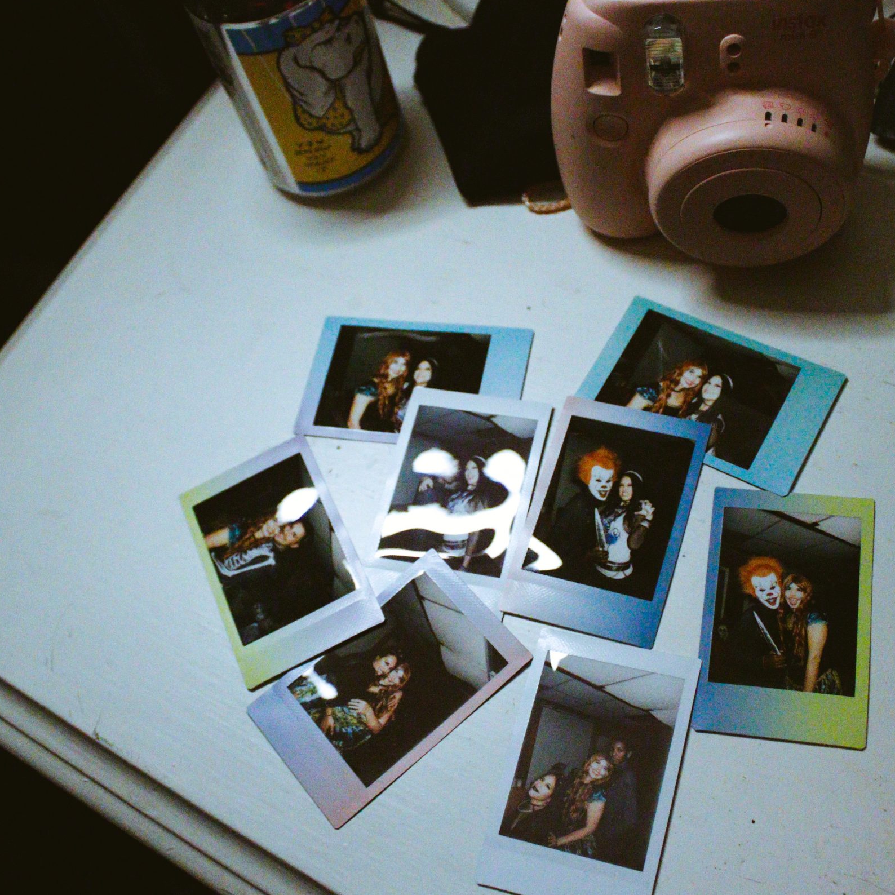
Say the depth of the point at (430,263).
45.5 centimetres

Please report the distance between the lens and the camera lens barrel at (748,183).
37.0 centimetres

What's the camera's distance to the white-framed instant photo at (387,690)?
36.7 centimetres

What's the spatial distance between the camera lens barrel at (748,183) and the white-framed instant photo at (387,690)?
20.6 centimetres

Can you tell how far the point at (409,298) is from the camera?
44.7 centimetres

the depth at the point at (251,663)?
37.8 centimetres

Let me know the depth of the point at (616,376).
40.9 centimetres

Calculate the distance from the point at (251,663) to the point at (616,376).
16.5 centimetres

